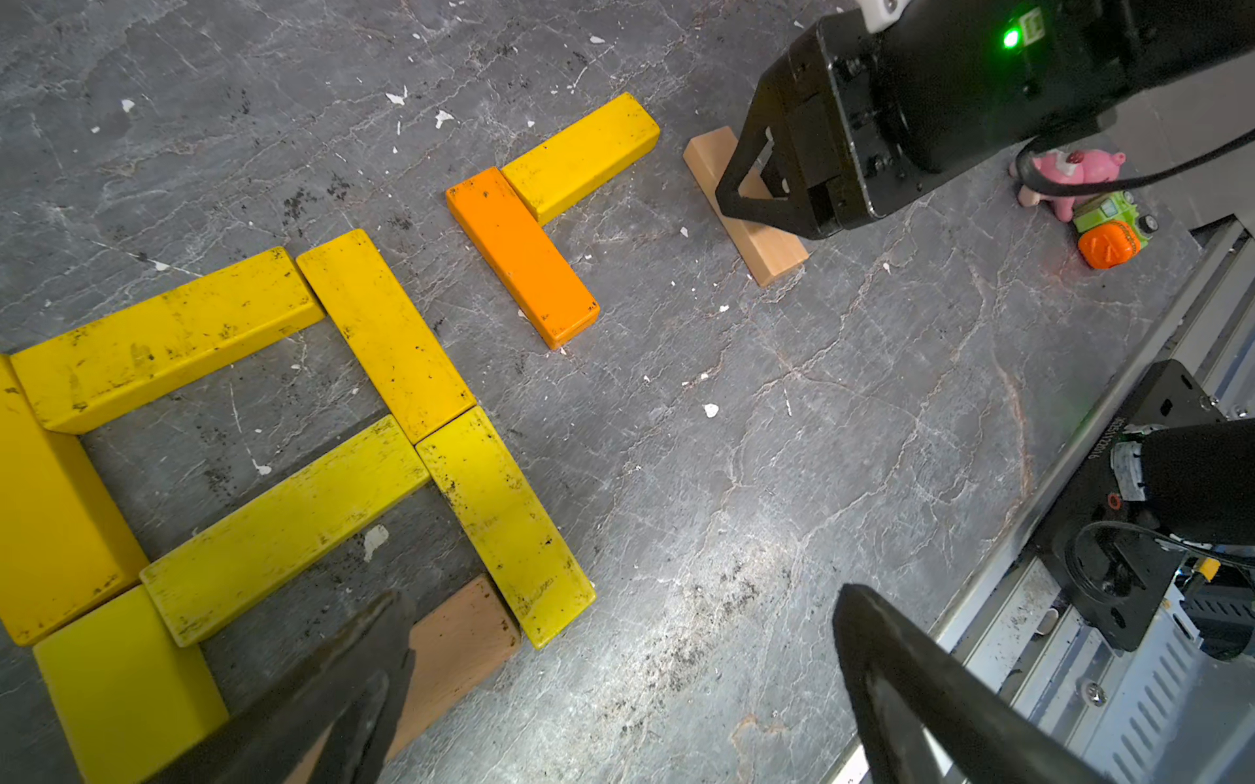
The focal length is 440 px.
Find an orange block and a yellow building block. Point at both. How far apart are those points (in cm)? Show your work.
Orange block: at (507, 235), depth: about 21.0 cm
Yellow building block: at (572, 164), depth: about 22.8 cm
Gap across the image: about 4.9 cm
Depth gap = 22.8 - 21.0 = 1.8 cm
Distance = sqrt(gap across the image^2 + depth gap^2) = sqrt(4.9^2 + 1.8^2) = 5.2 cm
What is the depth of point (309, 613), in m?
0.17
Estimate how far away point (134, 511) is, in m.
0.16
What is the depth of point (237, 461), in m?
0.17
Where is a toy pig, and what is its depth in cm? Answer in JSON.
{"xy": [1082, 167], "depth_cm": 31.2}
